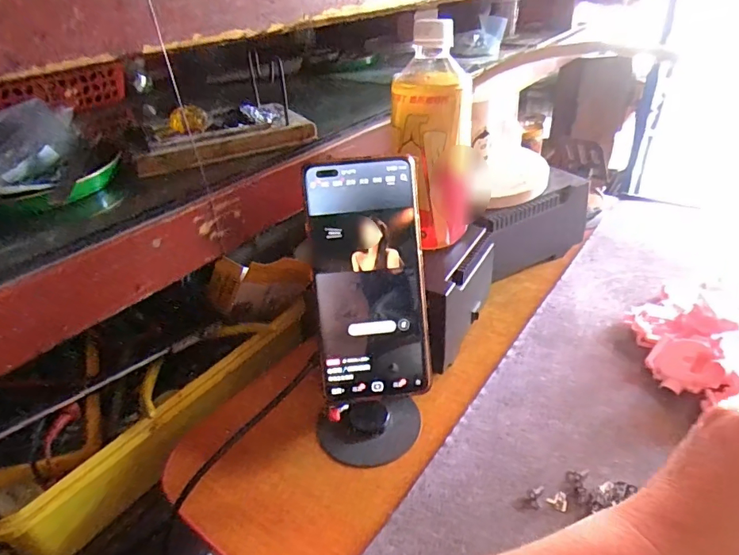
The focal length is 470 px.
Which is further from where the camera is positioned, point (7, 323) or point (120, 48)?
point (120, 48)

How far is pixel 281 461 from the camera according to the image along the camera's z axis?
1.159 ft

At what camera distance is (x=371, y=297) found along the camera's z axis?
1.074ft

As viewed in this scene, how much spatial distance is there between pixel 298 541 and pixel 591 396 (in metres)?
0.251

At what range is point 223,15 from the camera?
341 mm

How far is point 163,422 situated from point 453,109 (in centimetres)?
34.7

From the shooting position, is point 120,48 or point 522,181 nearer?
point 120,48

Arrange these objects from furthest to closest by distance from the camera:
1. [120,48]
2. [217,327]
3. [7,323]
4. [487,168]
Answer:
[487,168]
[217,327]
[120,48]
[7,323]

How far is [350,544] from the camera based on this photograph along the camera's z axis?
0.989 ft

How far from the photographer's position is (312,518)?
318 mm

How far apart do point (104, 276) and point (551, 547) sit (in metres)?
0.291

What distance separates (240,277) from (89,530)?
9.24 inches

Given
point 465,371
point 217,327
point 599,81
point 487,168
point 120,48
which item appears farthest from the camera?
point 599,81

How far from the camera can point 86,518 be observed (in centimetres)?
36.3

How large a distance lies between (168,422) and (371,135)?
12.69 inches

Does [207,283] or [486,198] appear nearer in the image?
[207,283]

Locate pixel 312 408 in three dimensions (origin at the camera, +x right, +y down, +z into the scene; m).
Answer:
(-0.047, 0.108, 0.390)

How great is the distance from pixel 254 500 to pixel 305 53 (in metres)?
0.646

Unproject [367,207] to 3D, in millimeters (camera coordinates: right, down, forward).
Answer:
(-1, -48, 322)

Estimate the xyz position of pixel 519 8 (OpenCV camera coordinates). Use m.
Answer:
(0.266, -0.477, 0.840)

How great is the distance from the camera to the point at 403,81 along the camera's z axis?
38.1 cm

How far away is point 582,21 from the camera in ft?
2.884

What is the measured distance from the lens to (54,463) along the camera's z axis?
0.376 meters
